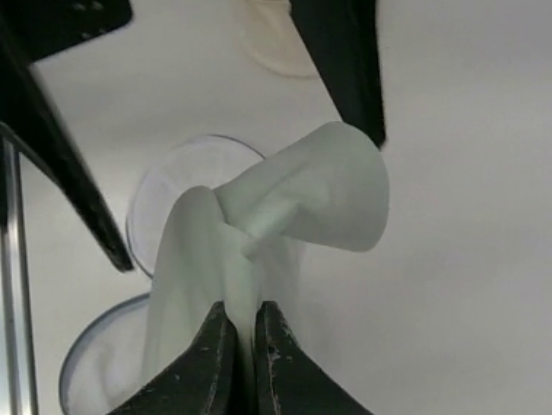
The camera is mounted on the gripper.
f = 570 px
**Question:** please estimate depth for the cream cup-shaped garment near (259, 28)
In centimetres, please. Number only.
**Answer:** 63.4

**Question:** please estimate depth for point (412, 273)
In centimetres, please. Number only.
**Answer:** 54.5

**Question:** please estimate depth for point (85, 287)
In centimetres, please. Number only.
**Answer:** 54.4

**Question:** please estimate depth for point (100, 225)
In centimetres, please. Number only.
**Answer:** 15.9

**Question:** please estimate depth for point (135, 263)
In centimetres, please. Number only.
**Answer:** 55.1

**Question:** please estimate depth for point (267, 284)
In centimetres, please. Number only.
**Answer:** 14.3

